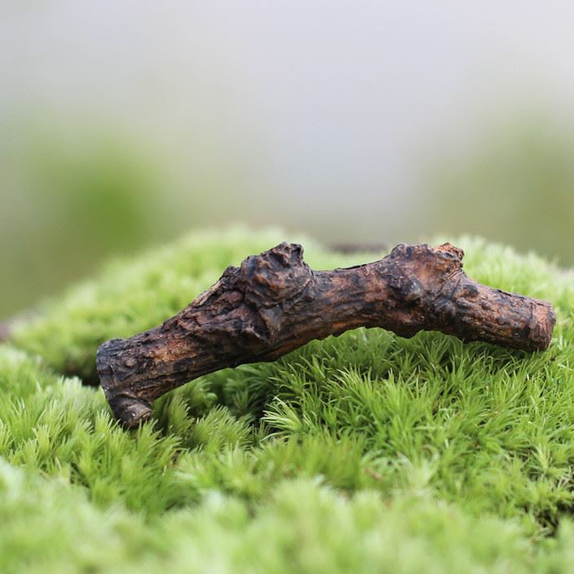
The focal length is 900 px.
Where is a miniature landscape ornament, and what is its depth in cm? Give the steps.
Location: (308, 315)
Endpoints: (96, 357), (546, 302)
Size in pixels = sqrt((546 - 96)^2 + (357 - 302)^2) = 453 px
True size: about 7.7 cm
Distance = focal length * true size / size in pixels = 900 * 7.7 / 453 = 15.3 cm
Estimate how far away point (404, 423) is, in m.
0.146
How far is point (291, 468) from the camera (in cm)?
13.8
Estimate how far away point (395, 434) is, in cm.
14.4
